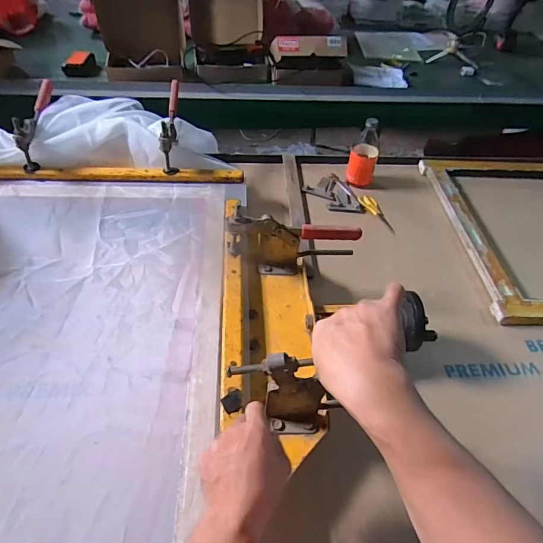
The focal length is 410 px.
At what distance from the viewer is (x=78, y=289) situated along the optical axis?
680 millimetres

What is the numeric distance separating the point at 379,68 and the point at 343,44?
23.2cm

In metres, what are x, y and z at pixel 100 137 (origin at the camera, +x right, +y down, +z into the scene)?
(-0.374, -0.293, 0.892)

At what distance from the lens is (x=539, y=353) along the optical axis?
2.337 ft

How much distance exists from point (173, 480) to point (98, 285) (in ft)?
1.152

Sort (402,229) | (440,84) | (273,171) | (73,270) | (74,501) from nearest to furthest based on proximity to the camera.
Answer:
(74,501), (73,270), (402,229), (273,171), (440,84)

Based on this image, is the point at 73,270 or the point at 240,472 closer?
the point at 240,472

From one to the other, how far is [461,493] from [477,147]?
7.638 feet

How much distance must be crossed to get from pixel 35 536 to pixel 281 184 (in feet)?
2.704

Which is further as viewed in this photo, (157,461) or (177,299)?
(177,299)

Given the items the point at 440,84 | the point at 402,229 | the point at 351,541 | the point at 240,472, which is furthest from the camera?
the point at 440,84

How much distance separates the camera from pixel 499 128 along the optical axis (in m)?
2.475

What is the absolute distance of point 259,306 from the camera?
0.687 meters

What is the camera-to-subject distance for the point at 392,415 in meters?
0.306

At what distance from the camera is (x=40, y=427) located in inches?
20.19

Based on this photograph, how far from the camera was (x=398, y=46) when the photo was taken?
1.979 metres

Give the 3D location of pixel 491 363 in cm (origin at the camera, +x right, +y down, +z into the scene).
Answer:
(37.6, 15.7, 69.7)

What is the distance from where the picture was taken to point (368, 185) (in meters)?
1.035

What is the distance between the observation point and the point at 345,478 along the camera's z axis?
1.790ft

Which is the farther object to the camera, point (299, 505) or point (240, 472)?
point (299, 505)

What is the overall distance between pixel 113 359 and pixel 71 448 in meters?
0.128

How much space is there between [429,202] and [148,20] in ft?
3.920

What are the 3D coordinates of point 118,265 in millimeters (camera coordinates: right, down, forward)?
(-269, -11, 717)
